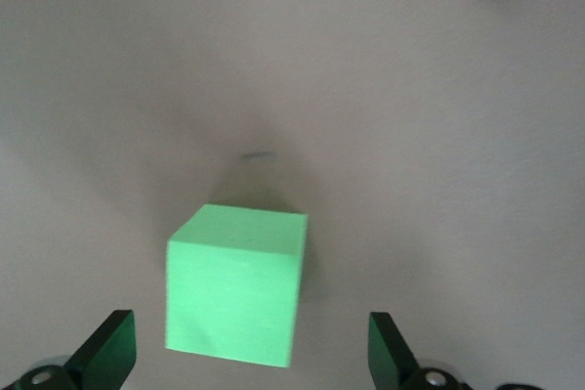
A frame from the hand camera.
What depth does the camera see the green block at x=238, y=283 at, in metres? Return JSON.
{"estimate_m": 0.18}
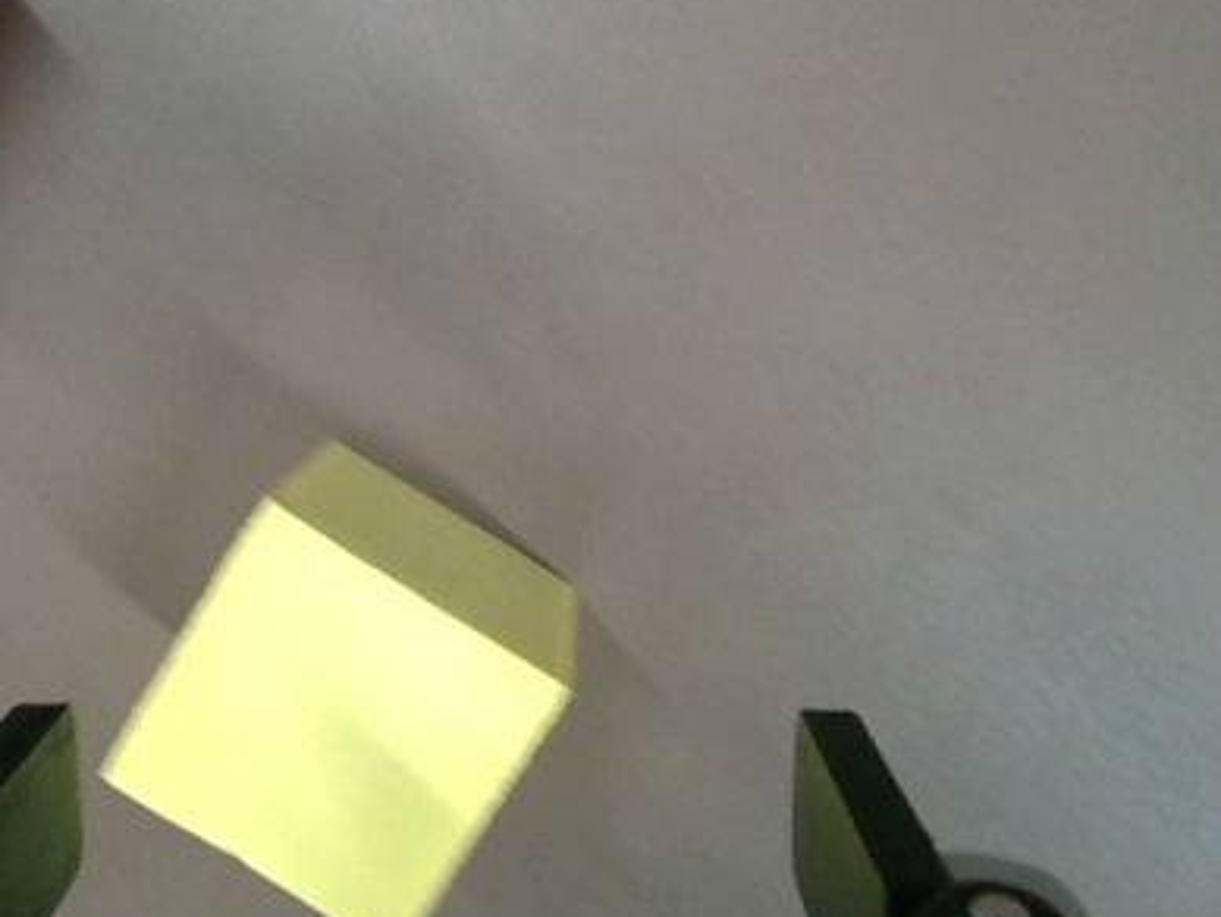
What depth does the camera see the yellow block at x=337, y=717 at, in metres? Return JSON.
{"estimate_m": 0.21}
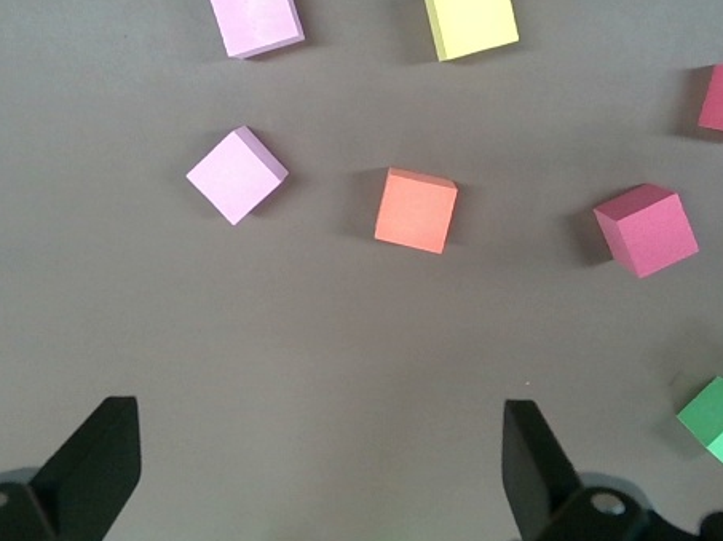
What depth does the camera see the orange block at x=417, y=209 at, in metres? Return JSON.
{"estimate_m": 0.55}
